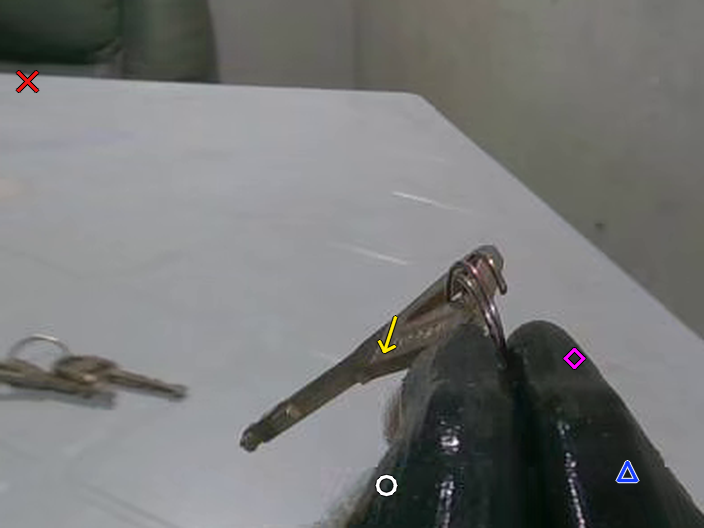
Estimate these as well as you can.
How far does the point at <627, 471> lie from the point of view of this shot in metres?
About 0.062 metres
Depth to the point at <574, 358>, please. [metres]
About 0.080 metres
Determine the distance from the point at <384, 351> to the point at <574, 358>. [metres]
About 0.055 metres
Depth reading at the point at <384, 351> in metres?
About 0.132 metres
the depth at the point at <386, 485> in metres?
About 0.065 metres
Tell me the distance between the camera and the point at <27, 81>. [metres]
About 0.938 metres
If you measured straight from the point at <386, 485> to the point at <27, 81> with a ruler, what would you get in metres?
About 0.986 metres
